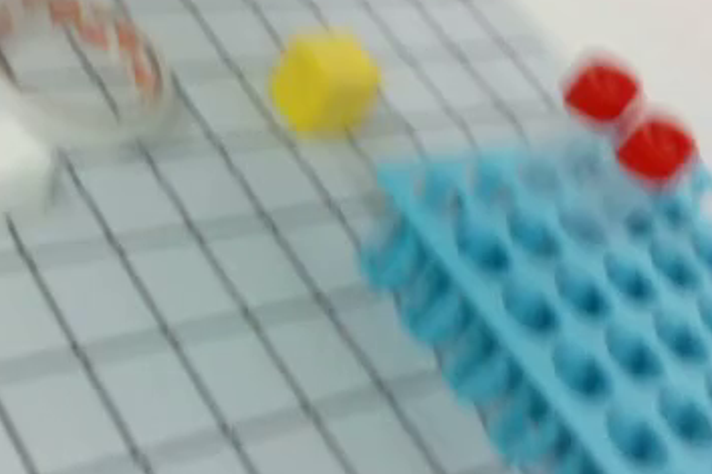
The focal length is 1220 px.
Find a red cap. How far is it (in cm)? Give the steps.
Pixel: (658, 148)
Edges: (634, 172), (681, 125)
Span in pixels = sqrt((681 - 634)^2 + (172 - 125)^2) = 66 px
True span ≈ 2.9 cm
Depth = focal length * true span / span in pixels = 1220 * 2.9 / 66 = 53.6 cm
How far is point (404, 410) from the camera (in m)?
0.497
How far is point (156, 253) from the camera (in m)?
0.501
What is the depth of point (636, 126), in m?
0.500
